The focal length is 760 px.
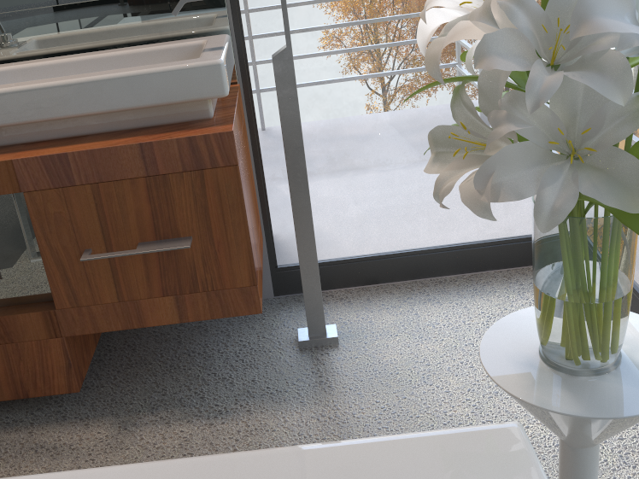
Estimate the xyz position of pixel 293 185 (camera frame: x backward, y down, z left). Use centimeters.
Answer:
(-196, -14, 7)

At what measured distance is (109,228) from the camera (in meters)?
1.78

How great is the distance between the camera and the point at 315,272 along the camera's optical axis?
6.78 ft

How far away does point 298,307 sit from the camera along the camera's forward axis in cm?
235

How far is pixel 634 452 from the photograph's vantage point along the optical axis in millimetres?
1667

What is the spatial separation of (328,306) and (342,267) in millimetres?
139

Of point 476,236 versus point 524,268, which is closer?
point 524,268

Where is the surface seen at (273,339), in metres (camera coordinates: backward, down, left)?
(-2.21, 0.29, 0.13)

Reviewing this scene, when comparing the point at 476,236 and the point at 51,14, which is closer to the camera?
the point at 51,14

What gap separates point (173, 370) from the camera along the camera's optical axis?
211cm

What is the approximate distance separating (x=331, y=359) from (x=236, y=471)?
111cm

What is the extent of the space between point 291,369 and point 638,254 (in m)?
4.44

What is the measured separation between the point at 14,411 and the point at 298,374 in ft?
2.53

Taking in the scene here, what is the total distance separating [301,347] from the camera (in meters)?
2.15

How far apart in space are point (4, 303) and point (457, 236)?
563 cm

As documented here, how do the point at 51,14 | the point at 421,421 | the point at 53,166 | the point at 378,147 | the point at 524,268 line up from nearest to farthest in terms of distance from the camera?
1. the point at 53,166
2. the point at 421,421
3. the point at 51,14
4. the point at 524,268
5. the point at 378,147

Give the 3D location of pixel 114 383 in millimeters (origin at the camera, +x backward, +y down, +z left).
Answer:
(-2082, 400, 570)

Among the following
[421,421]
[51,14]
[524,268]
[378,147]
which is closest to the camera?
[421,421]

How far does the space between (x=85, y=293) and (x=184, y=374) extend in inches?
15.7

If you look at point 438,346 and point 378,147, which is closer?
point 438,346

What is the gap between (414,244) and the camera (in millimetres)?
6800

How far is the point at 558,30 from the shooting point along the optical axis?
906 mm

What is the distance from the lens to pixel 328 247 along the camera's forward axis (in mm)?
6702
